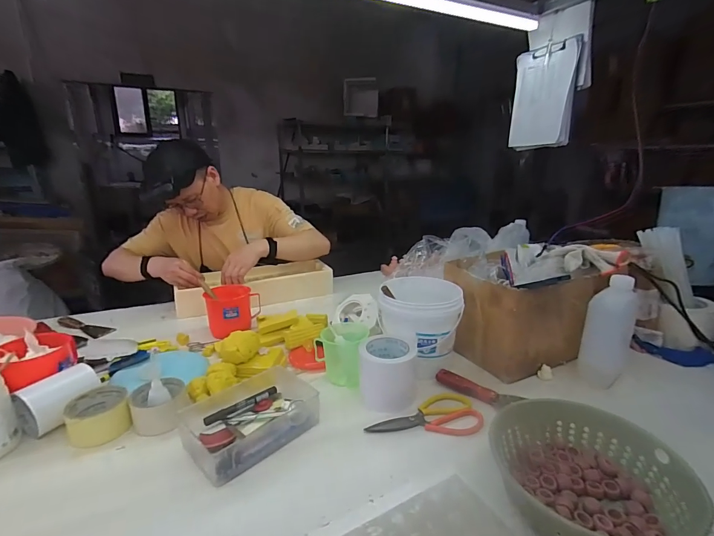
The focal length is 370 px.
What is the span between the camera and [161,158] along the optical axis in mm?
1032

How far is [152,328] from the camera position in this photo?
100.2cm

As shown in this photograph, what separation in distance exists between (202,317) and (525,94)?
1282 mm

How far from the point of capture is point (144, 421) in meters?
0.622

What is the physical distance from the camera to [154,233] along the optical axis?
1.240 metres

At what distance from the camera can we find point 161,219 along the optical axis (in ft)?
4.080

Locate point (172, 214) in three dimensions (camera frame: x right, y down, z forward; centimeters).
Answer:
(-62.5, -18.0, 124.5)

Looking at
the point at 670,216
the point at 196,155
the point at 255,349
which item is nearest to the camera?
the point at 255,349

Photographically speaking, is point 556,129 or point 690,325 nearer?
point 690,325

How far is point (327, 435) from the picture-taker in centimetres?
60.7

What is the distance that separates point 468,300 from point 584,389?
286 millimetres

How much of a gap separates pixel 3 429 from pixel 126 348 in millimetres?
293

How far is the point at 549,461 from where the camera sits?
52.9 cm

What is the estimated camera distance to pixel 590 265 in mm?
806

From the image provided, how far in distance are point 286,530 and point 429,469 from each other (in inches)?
8.52

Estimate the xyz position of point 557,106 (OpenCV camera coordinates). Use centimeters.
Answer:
(63.3, -50.8, 116.2)

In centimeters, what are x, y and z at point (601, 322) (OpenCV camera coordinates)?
(49.5, 11.1, 74.4)

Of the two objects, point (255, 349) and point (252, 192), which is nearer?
point (255, 349)

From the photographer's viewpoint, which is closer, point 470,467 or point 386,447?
point 470,467

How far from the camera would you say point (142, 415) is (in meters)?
0.624

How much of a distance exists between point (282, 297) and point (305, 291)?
7.8cm

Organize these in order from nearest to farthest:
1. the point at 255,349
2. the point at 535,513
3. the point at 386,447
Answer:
the point at 535,513, the point at 386,447, the point at 255,349

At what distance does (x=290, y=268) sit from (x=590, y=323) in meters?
0.905
